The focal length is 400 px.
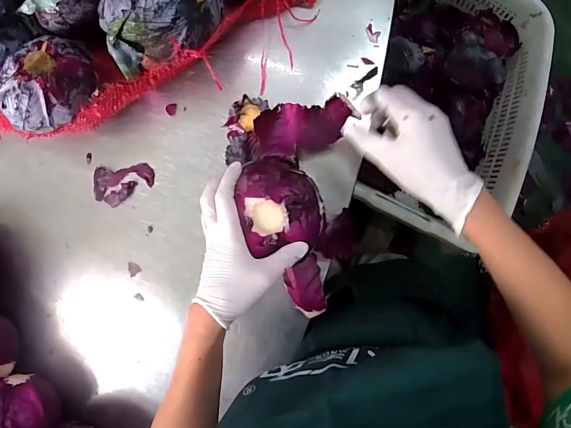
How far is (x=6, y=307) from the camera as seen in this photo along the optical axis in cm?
49.7

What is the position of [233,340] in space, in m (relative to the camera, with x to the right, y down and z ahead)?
(-0.063, 0.160, 0.479)

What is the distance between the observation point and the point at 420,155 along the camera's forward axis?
321 millimetres

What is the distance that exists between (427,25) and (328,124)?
0.60 m

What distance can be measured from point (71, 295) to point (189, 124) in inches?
11.53

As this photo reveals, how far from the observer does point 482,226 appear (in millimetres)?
320

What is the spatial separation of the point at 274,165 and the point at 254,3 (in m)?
0.20

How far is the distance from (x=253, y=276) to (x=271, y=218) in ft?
0.20

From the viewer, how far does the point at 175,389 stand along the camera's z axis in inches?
13.08

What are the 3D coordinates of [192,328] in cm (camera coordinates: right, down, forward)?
(-8.2, 10.3, 33.9)

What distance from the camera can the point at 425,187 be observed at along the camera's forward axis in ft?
1.06

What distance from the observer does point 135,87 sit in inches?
16.29

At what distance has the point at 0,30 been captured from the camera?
37.2cm

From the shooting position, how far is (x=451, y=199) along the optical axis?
0.31 meters

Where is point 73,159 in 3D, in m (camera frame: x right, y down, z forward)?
(-0.287, -0.080, 0.483)

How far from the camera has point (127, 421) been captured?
1.624 ft

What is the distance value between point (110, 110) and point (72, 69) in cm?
7.1
